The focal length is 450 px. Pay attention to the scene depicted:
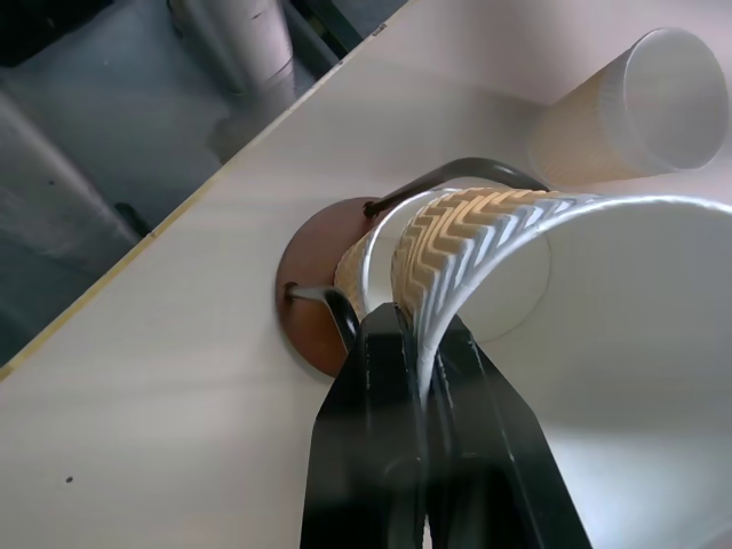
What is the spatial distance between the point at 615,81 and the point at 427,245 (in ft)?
0.616

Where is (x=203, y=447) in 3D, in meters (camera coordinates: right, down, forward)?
(-0.081, 0.089, 0.231)

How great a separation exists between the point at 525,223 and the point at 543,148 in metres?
0.226

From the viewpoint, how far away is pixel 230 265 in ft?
0.787

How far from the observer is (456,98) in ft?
0.951

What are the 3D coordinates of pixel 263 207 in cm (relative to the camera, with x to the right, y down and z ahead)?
(-5.3, -3.7, 24.7)

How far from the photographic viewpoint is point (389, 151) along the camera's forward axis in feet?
0.894

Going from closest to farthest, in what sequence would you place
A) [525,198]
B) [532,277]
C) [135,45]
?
[525,198] < [532,277] < [135,45]

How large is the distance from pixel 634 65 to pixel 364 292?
0.663 ft

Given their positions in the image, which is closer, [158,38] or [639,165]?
[639,165]

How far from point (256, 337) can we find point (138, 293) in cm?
6.3

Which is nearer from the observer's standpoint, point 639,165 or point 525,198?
point 525,198

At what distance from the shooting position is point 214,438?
233 mm

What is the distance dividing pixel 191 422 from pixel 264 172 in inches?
5.41

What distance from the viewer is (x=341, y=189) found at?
26.1 centimetres

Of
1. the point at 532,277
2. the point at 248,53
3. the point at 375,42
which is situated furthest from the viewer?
the point at 248,53

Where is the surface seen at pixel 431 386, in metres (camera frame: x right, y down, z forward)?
(0.010, 0.016, 0.067)

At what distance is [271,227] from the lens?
9.74 inches

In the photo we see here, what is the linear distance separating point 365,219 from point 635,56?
6.30 inches

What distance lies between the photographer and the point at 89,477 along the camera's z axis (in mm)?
215

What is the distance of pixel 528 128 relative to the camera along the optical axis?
30.4 centimetres

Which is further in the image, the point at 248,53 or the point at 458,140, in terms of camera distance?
the point at 248,53

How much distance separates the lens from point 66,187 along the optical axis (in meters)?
0.390
